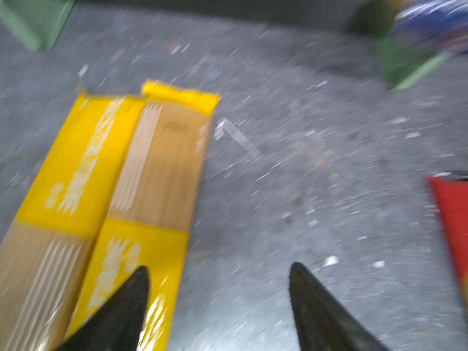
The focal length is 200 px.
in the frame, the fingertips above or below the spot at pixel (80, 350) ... Above
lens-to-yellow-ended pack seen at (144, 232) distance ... 18.5 centimetres
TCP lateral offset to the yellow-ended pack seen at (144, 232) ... Left by 7.0 centimetres
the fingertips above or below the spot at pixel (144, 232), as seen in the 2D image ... Below
